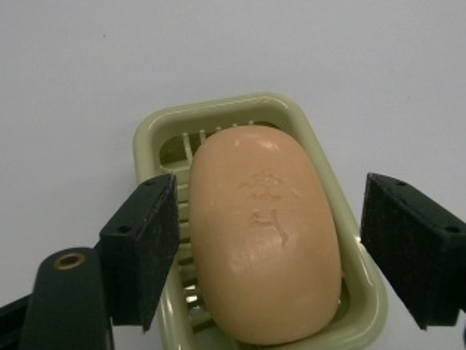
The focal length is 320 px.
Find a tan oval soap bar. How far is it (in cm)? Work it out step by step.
Location: (264, 236)
Edge pixels: (193, 246), (333, 222)
Apparent span = sqrt((333 - 193)**2 + (246 - 222)**2) = 142 px
True span ~ 5.3 cm
Distance from the camera = focal length * true span / apparent span = 320 * 5.3 / 142 = 11.9 cm
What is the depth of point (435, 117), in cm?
20.3
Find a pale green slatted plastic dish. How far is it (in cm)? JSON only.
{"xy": [172, 132], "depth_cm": 15.8}
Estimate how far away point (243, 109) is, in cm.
16.3
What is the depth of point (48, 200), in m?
0.16
